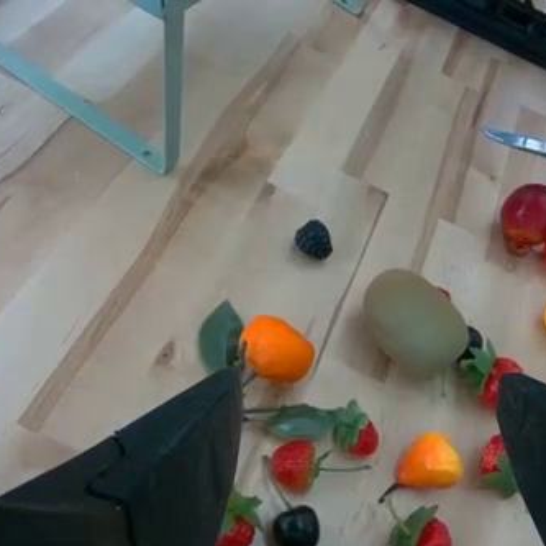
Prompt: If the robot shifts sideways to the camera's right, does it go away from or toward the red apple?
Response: toward

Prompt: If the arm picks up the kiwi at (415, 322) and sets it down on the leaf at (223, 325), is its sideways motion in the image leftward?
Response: yes

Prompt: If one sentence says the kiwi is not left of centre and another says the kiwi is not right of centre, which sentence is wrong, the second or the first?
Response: the second

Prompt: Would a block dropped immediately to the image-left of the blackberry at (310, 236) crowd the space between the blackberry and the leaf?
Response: yes

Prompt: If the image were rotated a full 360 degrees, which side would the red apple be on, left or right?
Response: right

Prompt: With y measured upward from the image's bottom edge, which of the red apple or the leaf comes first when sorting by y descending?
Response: the red apple

